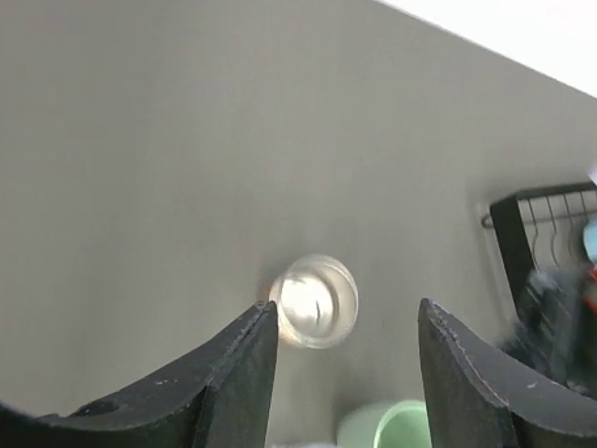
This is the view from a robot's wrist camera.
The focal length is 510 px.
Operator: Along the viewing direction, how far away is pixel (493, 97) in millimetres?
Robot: I'd say 715 millimeters.
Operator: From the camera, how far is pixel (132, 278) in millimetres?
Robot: The camera is 482 millimeters from pixel (132, 278).
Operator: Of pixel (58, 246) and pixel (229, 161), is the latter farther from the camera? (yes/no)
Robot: yes
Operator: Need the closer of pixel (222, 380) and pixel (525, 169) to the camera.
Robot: Pixel (222, 380).
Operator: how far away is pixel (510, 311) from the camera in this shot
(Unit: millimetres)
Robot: I'd say 624 millimeters.
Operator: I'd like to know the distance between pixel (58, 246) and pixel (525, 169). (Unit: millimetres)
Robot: Somewhere around 591 millimeters.
